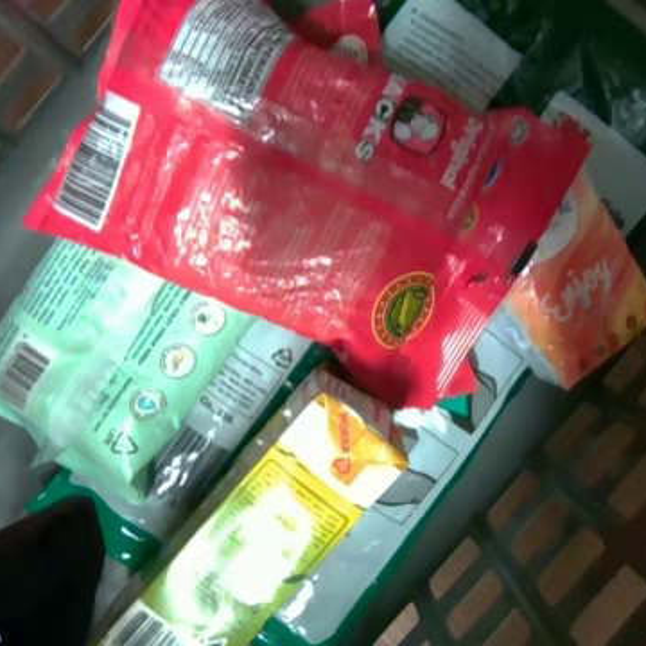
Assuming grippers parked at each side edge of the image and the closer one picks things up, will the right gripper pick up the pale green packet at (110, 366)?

no

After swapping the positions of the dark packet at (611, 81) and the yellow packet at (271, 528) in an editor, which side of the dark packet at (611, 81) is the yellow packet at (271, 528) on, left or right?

right

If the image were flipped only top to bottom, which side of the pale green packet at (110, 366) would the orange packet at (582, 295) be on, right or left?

right

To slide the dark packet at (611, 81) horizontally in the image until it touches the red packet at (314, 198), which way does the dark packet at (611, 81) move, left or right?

left

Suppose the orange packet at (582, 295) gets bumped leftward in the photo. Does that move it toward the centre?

yes

